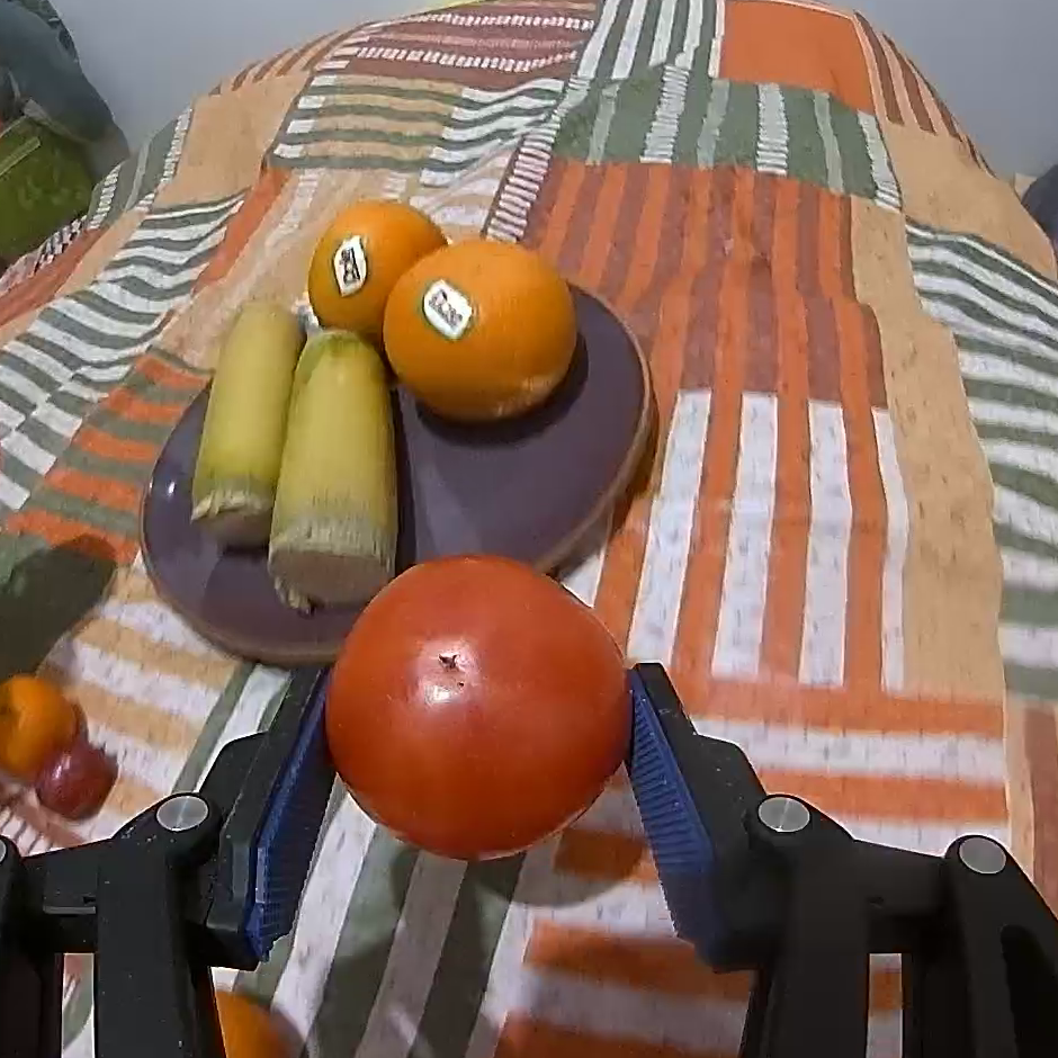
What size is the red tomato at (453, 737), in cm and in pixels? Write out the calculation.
True span ≈ 4.5 cm
Opposite edges: (386, 826), (564, 591)
Span in pixels = √((564 - 386)² + (826 - 591)²) = 295 px
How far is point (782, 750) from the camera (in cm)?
15.8
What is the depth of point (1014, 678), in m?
0.15
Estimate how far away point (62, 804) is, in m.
0.17
